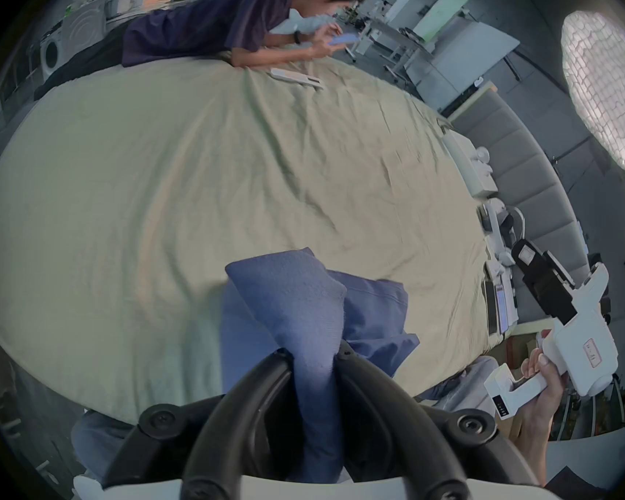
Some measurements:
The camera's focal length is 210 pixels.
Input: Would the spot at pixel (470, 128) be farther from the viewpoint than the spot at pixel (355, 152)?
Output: yes
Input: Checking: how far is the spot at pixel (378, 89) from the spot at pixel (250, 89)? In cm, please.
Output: approx. 55.2 cm
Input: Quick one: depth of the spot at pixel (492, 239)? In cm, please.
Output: approx. 54.8 cm
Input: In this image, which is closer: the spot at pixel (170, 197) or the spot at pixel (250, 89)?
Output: the spot at pixel (170, 197)
